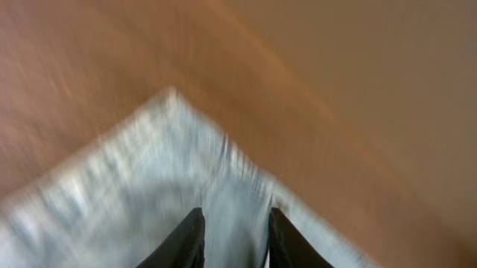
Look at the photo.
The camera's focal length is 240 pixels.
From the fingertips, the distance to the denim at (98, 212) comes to 61 millimeters.
